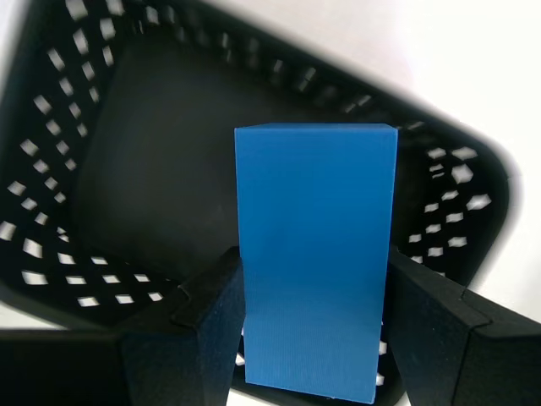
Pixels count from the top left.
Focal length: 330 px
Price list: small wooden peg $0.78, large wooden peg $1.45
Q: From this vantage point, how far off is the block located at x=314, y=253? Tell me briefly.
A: Somewhere near 9.0 centimetres.
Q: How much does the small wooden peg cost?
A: $0.78
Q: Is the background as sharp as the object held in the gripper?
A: No, the background looks blurrier than the held object.
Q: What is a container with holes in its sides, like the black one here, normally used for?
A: Holding or storing items
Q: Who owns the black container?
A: The photo can't tell.
